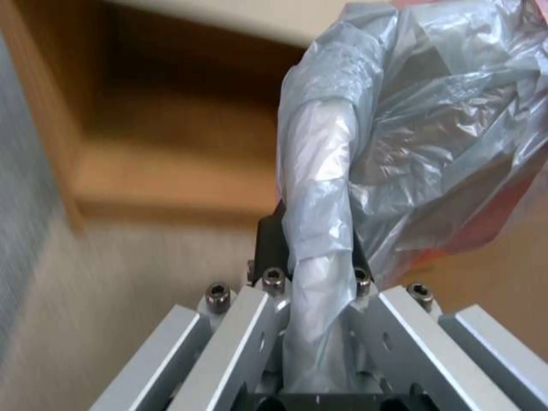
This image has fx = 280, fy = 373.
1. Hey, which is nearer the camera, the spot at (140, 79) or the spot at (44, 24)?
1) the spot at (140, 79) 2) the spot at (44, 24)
2
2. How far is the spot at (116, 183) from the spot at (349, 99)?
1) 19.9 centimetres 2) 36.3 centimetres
2
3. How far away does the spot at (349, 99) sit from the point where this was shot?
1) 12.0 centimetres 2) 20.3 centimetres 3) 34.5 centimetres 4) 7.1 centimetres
1
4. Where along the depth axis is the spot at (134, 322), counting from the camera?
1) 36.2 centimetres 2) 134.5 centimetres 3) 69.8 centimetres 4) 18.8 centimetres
1
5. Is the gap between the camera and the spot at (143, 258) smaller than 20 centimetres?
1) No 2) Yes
1
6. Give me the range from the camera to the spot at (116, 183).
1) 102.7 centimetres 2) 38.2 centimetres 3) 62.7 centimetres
2
